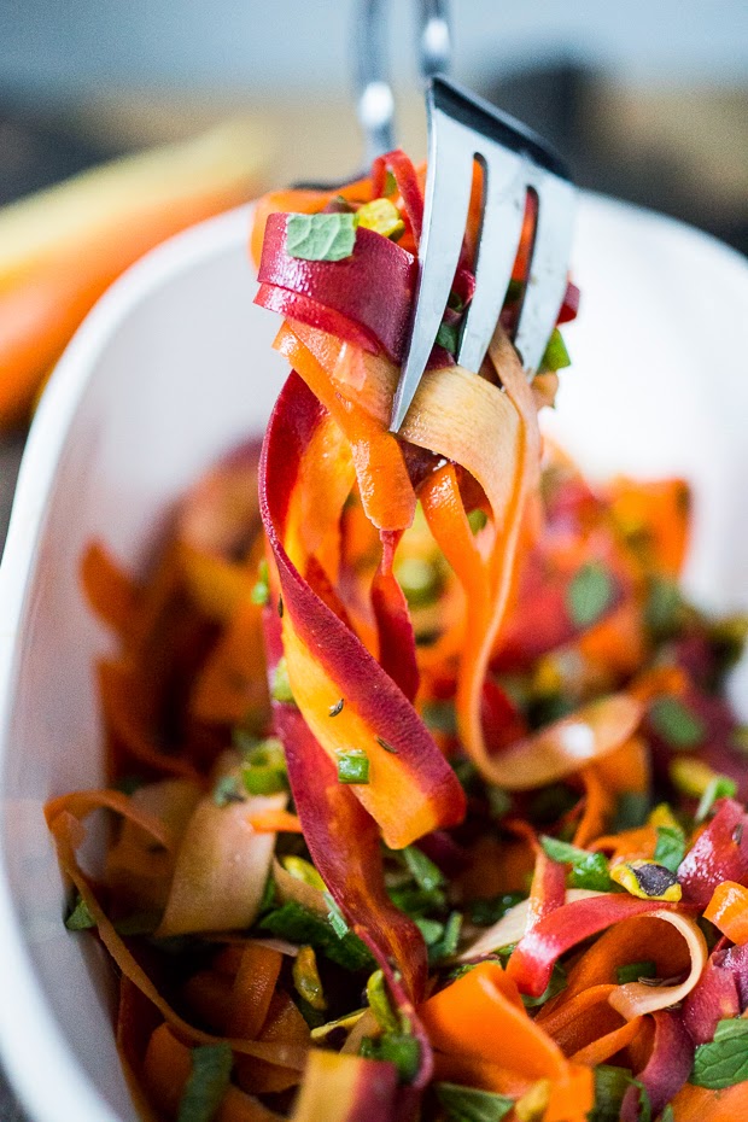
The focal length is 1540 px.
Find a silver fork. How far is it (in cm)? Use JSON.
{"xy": [497, 228], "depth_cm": 26.5}
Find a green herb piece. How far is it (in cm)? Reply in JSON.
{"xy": [317, 935], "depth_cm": 25.1}
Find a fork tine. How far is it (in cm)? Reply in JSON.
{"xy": [436, 245], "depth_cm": 24.8}
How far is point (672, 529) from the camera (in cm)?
34.1
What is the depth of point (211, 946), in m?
0.256
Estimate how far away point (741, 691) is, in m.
0.320
